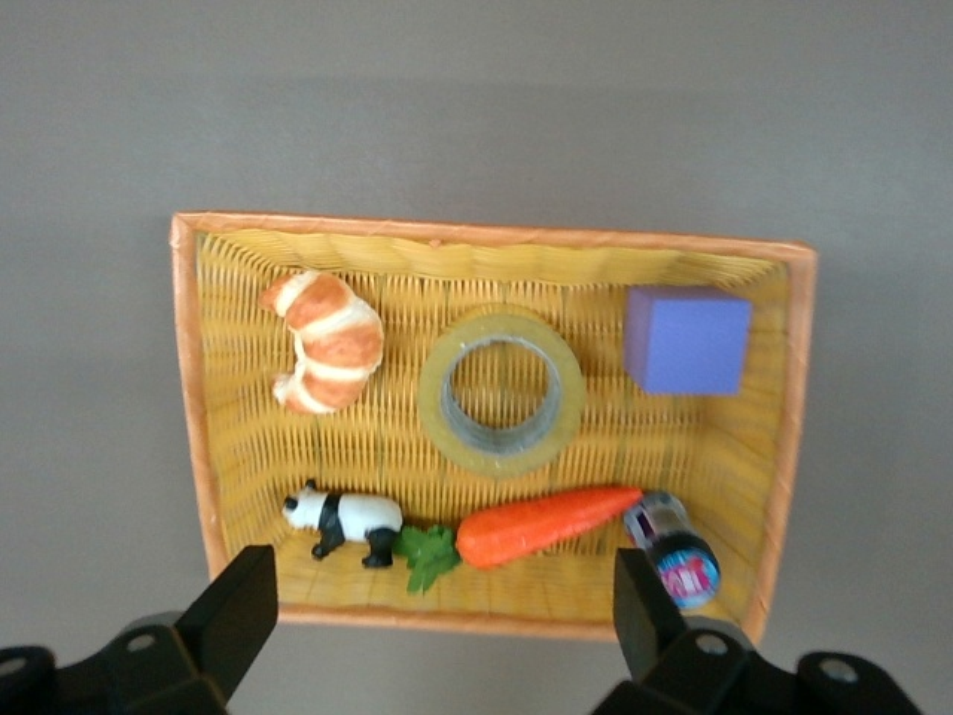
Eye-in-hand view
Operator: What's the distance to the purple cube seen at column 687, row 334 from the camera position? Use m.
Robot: 0.357 m.
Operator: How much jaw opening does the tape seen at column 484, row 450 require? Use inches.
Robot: 4.4 in.
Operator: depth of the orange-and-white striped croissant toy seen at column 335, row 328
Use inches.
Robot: 14.8 in.
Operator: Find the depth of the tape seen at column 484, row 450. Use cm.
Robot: 39.7 cm.
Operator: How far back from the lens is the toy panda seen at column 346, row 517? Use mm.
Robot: 425 mm.
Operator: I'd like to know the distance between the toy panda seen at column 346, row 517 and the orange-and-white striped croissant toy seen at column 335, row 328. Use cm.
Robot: 14.5 cm.
